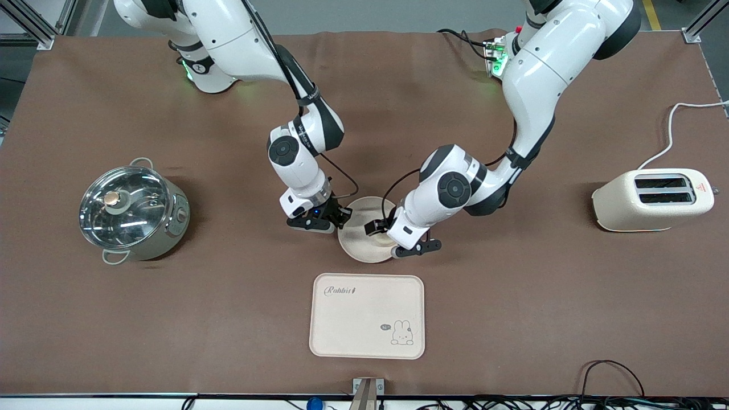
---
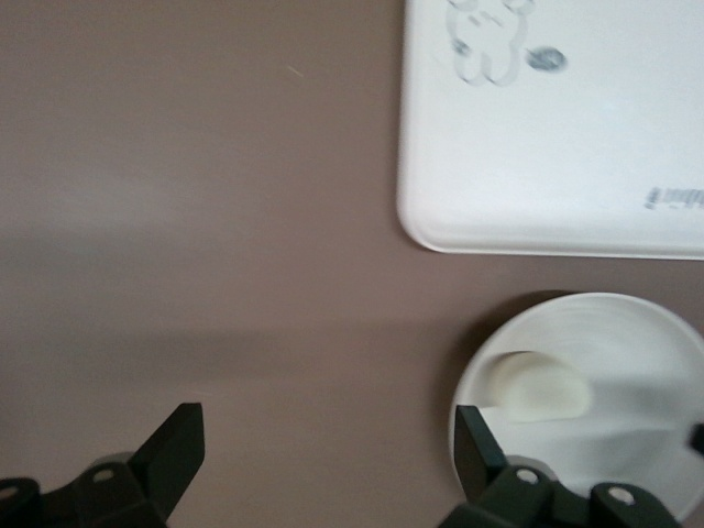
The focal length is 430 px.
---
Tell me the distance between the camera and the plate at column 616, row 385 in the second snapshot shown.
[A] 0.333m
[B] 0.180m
A
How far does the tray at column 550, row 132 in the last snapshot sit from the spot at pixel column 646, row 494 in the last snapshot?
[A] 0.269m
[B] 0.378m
A
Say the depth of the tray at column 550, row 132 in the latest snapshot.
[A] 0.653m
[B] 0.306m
B
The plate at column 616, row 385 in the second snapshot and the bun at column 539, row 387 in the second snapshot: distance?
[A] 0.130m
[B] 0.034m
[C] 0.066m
C
